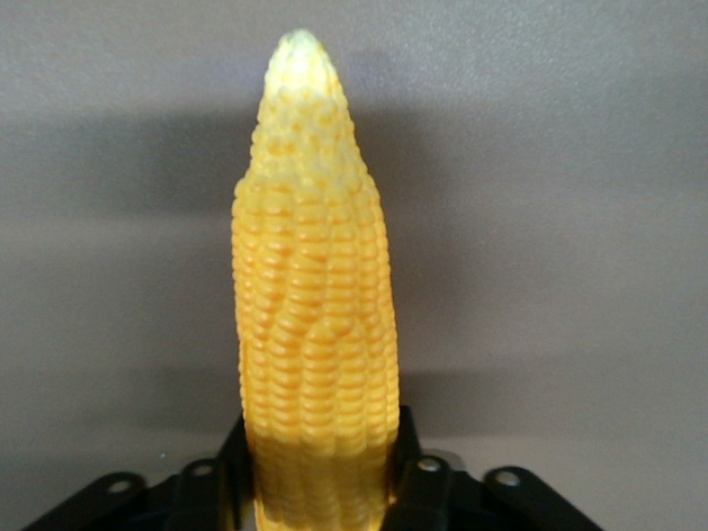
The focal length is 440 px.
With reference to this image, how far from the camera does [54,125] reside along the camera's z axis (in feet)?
0.43

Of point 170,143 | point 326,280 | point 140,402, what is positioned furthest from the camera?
point 140,402

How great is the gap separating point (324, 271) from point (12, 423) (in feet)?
0.51

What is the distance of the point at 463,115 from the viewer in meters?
0.12

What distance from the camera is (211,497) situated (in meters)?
0.10

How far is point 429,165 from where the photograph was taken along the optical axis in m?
0.13

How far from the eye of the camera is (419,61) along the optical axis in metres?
0.12

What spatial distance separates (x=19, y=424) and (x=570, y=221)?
216mm

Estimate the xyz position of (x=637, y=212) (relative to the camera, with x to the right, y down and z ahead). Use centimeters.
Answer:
(8.4, -1.6, 12.7)

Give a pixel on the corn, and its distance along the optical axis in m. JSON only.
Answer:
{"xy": [313, 312], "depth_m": 0.110}

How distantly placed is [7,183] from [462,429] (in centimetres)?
17.3

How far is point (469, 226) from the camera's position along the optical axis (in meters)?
0.13

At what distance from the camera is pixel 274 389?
11.6 cm

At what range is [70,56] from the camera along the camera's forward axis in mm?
123

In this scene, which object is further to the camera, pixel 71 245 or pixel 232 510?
pixel 71 245

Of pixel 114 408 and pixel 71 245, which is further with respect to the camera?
pixel 114 408

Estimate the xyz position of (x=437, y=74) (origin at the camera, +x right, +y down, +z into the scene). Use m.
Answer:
(0.023, -0.052, 0.118)
